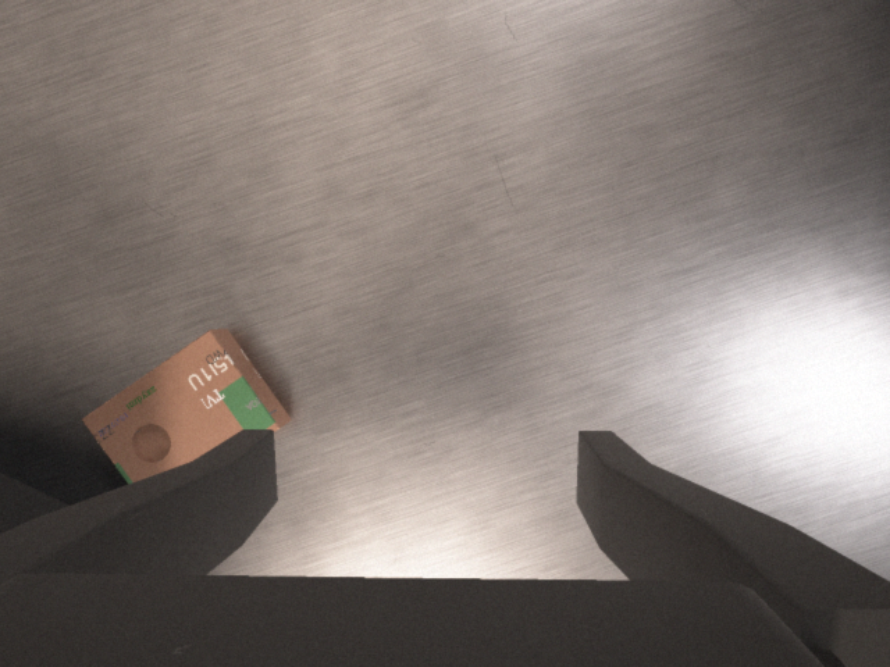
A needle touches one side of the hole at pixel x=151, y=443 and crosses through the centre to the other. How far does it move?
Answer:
0.017m
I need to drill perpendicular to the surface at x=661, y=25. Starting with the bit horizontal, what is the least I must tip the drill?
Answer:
90°
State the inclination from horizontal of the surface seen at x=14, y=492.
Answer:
90°
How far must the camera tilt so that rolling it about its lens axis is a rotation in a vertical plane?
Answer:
88°
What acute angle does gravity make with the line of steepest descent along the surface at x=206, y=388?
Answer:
90°
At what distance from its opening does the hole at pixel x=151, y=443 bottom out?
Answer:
0.004m
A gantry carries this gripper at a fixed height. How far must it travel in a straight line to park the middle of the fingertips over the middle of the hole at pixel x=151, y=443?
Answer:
0.120m
